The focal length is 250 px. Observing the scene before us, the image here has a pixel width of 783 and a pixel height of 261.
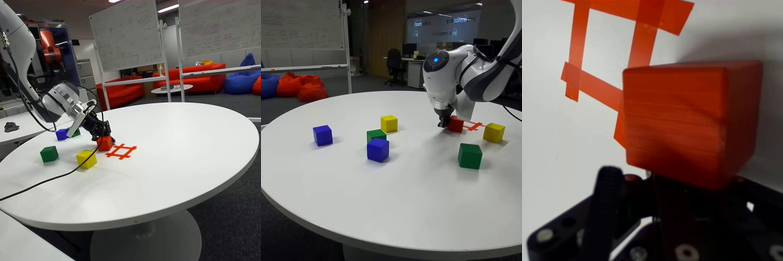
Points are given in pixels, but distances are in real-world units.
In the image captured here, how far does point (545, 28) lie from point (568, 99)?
0.07 m

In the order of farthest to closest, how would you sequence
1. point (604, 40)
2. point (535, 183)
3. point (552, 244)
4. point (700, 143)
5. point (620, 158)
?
point (535, 183) > point (620, 158) > point (604, 40) > point (700, 143) > point (552, 244)

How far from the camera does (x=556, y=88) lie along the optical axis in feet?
0.77

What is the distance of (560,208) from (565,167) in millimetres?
64

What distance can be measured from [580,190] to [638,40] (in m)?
0.17

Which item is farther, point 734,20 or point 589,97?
point 589,97

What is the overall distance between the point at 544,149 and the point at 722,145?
0.770ft

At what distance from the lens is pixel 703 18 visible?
0.14 meters

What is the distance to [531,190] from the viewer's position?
1.064 ft

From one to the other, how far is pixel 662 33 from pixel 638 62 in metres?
0.03

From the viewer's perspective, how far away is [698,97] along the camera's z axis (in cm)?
10.0

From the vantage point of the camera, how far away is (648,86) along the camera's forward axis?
112mm

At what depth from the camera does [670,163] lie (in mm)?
115

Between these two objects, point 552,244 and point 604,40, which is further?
point 604,40

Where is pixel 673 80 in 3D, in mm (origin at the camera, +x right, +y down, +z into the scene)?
(8, -20, 104)

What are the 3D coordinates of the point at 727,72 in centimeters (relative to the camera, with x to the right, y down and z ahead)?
(2.6, -2.1, 9.3)

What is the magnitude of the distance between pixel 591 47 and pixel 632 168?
0.10 meters

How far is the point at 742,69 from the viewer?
0.342 feet

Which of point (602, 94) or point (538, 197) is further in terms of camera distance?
point (538, 197)

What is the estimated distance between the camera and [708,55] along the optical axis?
146 millimetres

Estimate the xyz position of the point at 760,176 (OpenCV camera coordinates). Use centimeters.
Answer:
(5.9, 2.5, 14.7)

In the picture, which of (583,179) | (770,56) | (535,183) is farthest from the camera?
(535,183)

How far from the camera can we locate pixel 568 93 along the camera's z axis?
22.5 centimetres
